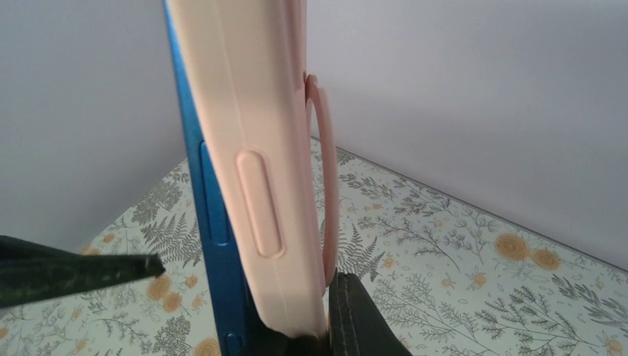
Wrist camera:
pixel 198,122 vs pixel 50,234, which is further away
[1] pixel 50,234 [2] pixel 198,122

[1]

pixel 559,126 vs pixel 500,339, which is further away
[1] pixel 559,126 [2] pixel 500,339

[2]

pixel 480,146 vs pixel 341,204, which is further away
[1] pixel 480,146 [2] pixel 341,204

[2]

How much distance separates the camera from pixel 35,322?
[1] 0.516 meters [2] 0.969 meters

[1]

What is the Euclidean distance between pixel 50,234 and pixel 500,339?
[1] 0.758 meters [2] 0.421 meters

[1]

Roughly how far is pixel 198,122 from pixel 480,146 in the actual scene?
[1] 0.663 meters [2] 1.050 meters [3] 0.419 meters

[3]

